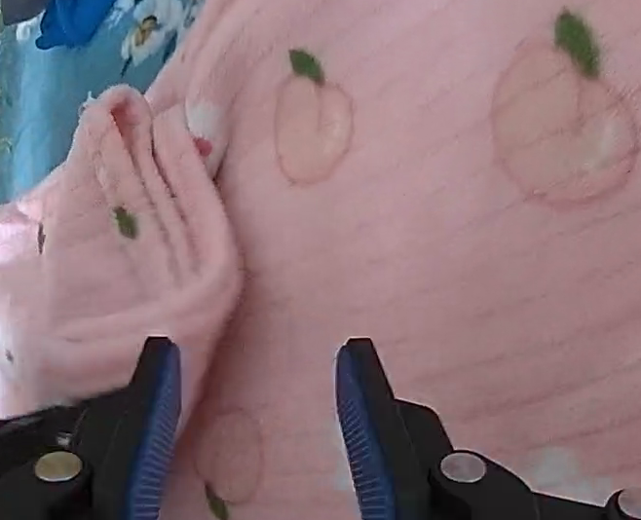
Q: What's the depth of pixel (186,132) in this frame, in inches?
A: 9.7 inches
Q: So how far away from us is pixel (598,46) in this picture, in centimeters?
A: 13.2 centimeters
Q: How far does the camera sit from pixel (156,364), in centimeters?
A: 11.1 centimeters
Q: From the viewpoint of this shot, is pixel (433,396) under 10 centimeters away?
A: no
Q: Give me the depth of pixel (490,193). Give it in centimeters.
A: 16.0 centimeters
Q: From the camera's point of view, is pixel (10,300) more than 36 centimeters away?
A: no
